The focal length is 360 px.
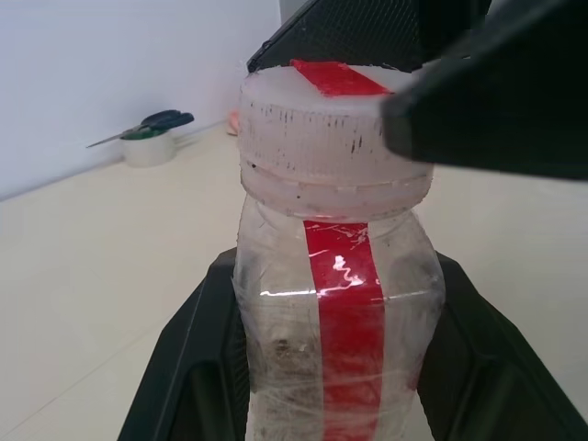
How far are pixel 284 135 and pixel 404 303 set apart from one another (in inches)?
1.32

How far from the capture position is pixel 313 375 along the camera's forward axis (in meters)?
0.066

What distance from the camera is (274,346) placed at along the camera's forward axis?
6.4cm

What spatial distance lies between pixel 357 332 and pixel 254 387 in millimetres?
26

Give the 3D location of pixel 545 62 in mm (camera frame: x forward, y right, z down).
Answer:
(49, 35, -22)

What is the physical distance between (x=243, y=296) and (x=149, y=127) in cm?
59.7

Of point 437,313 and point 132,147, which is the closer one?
point 437,313

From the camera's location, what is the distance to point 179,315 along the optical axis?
0.065m

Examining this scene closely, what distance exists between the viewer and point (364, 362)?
0.064 m

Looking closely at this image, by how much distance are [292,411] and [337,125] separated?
2.16 inches

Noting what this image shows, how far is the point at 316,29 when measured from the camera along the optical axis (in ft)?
0.247

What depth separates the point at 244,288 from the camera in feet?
0.211

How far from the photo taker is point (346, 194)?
0.058 m

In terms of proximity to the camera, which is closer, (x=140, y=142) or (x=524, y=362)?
(x=524, y=362)

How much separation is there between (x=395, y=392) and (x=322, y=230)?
0.036 meters

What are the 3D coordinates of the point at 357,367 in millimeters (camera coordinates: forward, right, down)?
(64, 11, 26)

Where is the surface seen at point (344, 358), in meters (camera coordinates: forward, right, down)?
(0.063, 0.009, 0.024)

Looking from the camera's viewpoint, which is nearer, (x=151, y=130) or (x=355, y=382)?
(x=355, y=382)

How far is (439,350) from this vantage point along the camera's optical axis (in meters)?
0.065

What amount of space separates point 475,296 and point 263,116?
0.049 metres

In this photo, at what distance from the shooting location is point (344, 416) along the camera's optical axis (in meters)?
0.070
